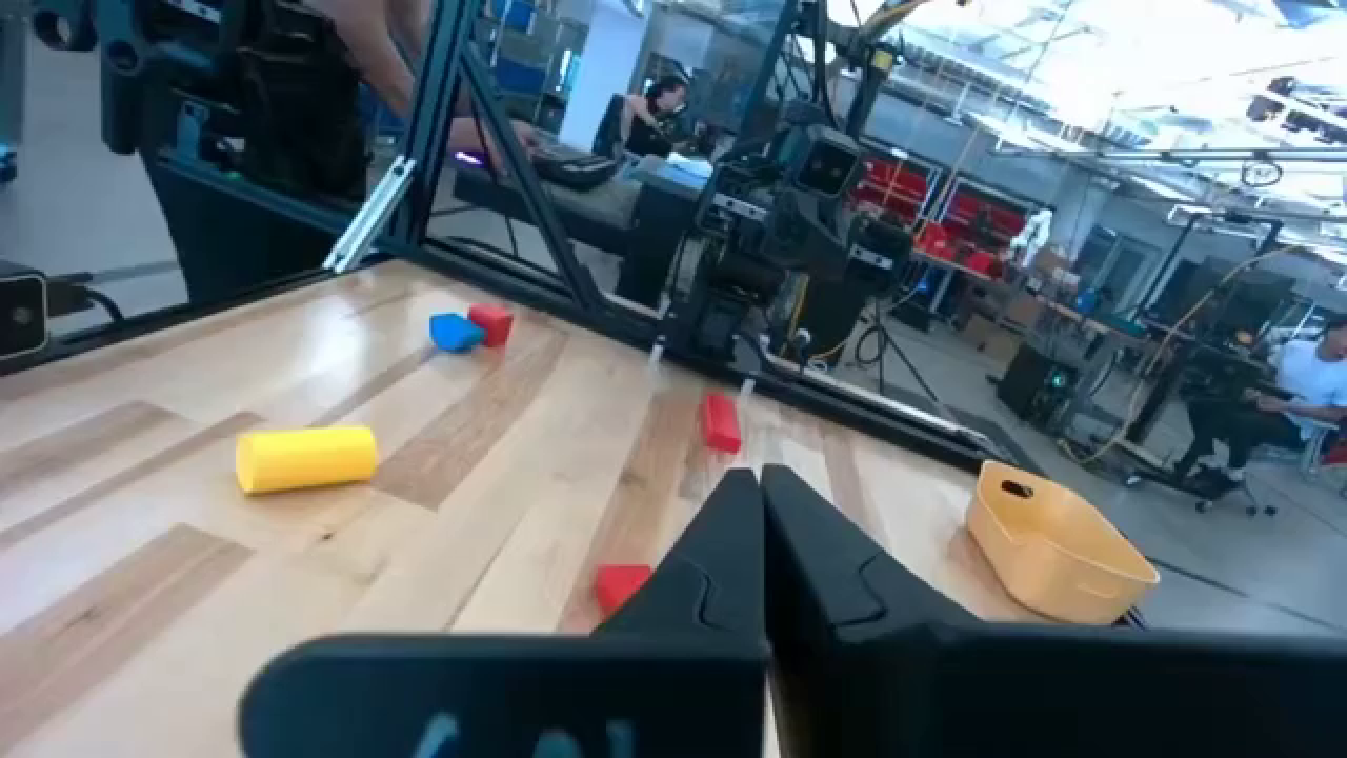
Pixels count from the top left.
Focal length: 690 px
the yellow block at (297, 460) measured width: 2.8 centimetres
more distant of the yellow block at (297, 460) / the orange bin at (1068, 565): The orange bin
